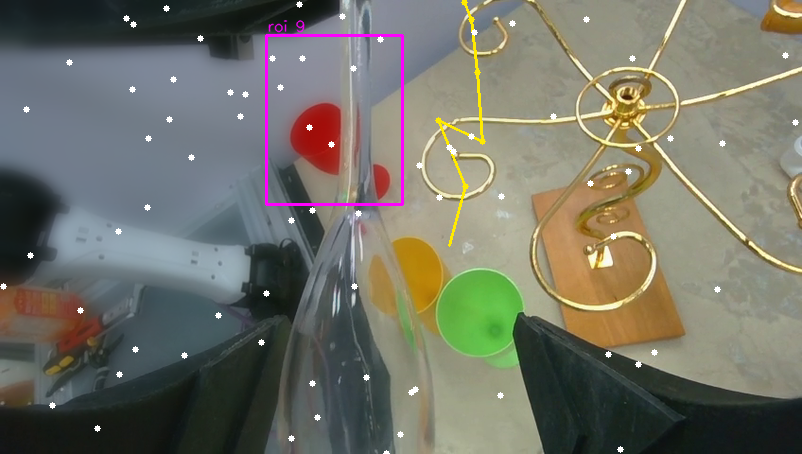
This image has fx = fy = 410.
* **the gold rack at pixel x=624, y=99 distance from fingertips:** 19.8 cm
